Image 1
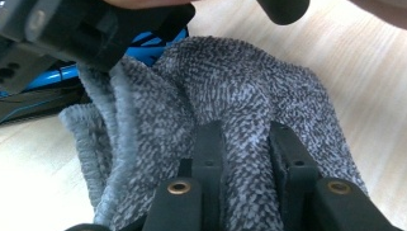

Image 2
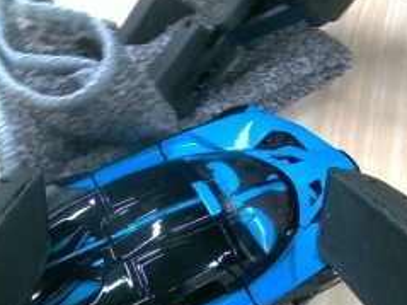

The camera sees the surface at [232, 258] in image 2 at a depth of 9.1 centimeters.
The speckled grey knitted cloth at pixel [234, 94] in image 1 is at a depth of 8.8 centimeters.
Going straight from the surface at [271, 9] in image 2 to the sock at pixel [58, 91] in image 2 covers 6.8 centimeters.
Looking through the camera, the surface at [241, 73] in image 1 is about 9.0 centimeters away.
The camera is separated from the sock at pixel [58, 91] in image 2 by 10.6 centimeters.
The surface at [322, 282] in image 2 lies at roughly 9.9 centimeters from the camera.
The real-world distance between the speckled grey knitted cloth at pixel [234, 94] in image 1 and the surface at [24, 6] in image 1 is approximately 6.2 centimeters.
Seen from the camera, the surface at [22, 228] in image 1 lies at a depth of 11.5 centimeters.
